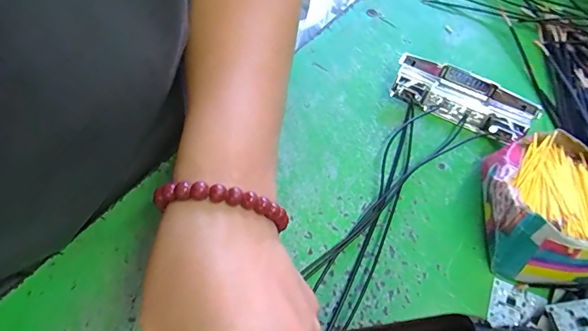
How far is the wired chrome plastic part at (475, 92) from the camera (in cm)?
29.3
